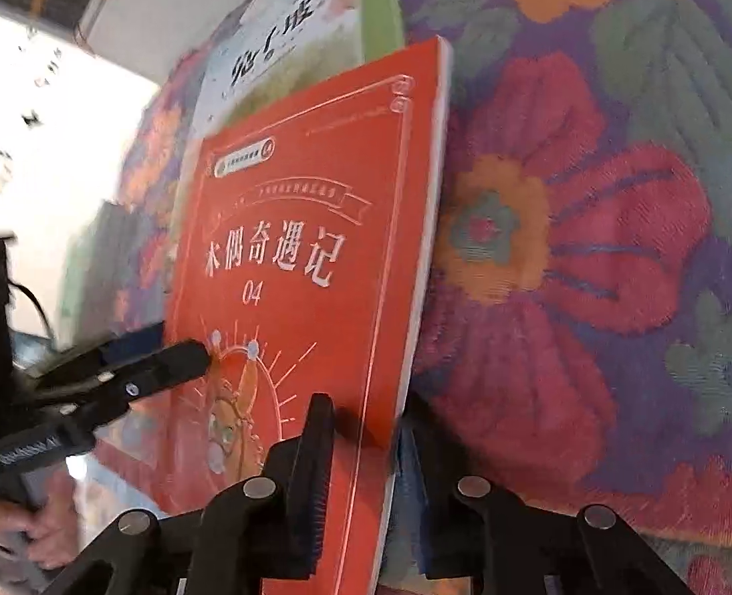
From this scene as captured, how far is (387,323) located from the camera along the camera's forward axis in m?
0.114

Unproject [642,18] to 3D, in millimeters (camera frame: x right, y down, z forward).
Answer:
(89, -90, 87)

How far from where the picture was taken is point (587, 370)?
8.7cm

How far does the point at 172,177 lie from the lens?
12.34 inches

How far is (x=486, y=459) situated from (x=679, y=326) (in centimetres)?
5.9

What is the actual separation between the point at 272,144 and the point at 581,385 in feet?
0.493

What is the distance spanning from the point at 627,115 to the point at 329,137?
10.1 cm

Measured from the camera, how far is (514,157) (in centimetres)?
11.2

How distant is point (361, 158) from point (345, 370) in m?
0.068

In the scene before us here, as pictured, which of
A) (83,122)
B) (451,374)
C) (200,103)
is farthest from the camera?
(83,122)

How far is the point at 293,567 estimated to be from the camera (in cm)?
6.5

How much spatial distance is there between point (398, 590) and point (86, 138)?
6.250ft

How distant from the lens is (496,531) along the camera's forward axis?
6.3 cm

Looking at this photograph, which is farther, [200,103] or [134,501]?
[200,103]

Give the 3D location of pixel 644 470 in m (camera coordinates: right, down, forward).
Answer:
(0.063, 0.038, 0.071)

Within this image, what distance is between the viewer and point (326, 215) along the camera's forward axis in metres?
0.137

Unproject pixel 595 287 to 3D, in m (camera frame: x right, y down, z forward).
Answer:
(0.056, -0.003, 0.090)

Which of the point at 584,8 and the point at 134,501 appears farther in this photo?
the point at 134,501

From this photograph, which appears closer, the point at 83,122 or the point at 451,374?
the point at 451,374

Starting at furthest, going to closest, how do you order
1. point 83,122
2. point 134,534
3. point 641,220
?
point 83,122 > point 641,220 > point 134,534

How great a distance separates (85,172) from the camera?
137.5 centimetres

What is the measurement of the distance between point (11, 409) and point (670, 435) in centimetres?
24.6

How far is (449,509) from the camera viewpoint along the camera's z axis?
0.238 ft
